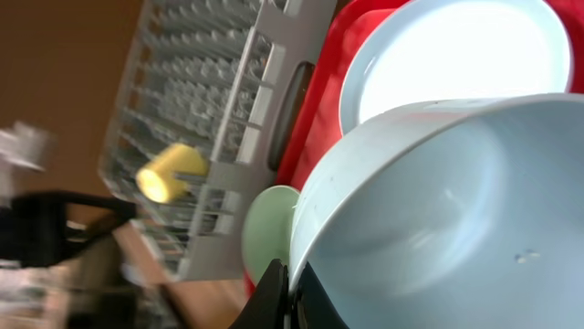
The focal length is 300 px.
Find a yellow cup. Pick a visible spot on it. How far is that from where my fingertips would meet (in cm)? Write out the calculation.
Where the fingertips would meet: at (288, 272), depth ≈ 9.5 cm
Yellow cup: at (179, 159), depth ≈ 45.9 cm
Forward = object depth - fingertip depth = 45.9 - 9.5 = 36.4 cm
Right of the fingertips ≈ -17.1 cm
Down from the fingertips ≈ -4.2 cm
Total distance = √(forward² + right² + down²) = √(36.4² + (-17.1)² + (-4.2)²) = 40.4 cm
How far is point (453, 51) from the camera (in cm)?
26.4
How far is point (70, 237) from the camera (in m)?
0.267
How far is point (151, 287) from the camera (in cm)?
62.0
